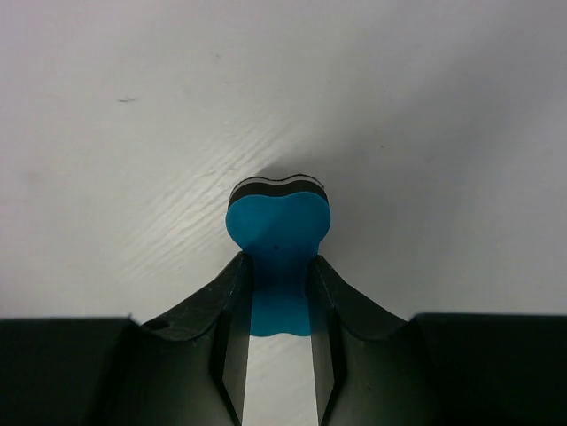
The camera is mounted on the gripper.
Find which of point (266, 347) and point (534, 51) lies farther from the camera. point (266, 347)
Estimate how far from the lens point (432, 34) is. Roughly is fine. 14 centimeters
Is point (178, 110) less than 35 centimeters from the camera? yep
